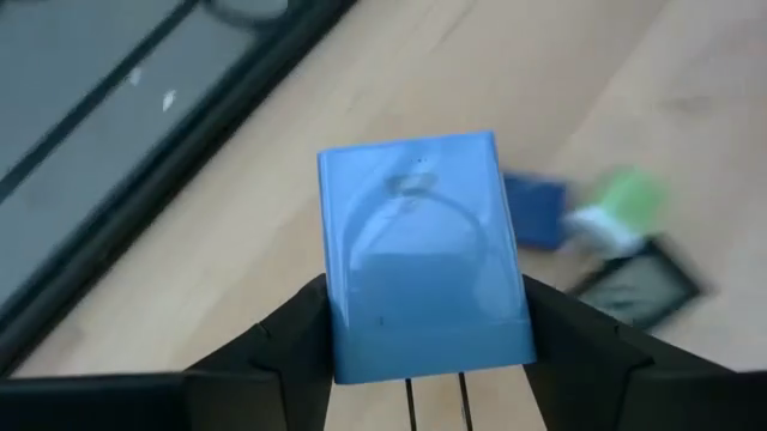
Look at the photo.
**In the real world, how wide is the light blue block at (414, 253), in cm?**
around 4.3 cm

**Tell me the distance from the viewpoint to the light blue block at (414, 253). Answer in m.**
around 0.087 m

